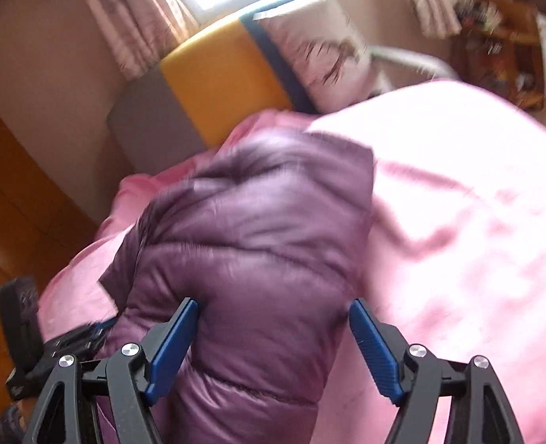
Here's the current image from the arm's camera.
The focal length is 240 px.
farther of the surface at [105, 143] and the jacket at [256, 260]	the surface at [105, 143]
